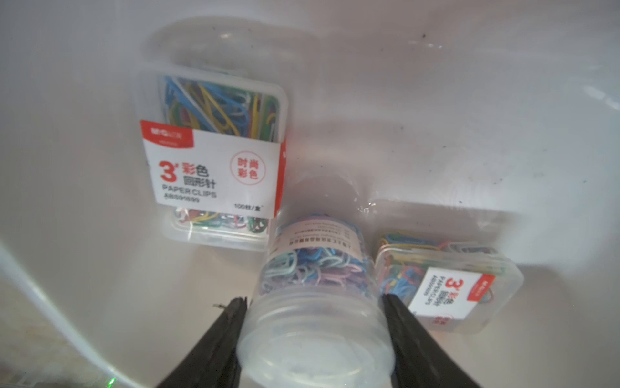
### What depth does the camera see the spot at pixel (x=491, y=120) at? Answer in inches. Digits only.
3.7

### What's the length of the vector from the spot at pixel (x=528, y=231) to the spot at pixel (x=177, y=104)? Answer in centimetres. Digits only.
18.2

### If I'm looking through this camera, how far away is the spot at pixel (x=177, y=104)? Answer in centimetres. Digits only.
8.1

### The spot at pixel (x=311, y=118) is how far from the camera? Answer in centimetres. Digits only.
9.9

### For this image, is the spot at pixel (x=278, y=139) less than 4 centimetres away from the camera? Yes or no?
no

